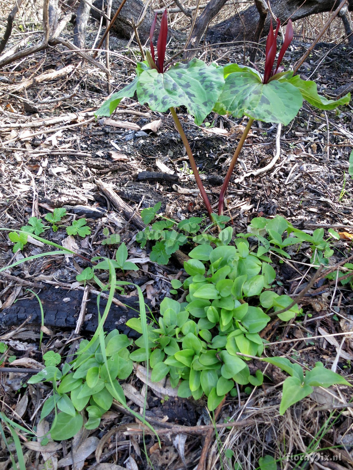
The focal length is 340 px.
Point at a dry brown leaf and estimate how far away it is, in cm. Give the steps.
Position in the image: (155, 386)
Opposite edges: (133, 365), (176, 396)
Size in the image = sqrt((176 - 133)**2 + (396 - 365)**2) = 53 px
True size ~ 7.1 cm
Depth = focal length * true size / size in the image = 340 * 7.1 / 53 = 45.5 cm
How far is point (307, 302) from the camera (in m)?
0.511
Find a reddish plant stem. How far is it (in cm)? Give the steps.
Position in the image: (192, 161)
Opposite edges: (172, 108), (211, 220)
Size in the image = sqrt((211 - 172)**2 + (220 - 108)**2) = 119 px
True size ~ 20.5 cm
Depth = focal length * true size / size in the image = 340 * 20.5 / 119 = 58.6 cm
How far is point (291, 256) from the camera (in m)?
0.589
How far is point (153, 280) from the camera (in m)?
0.577
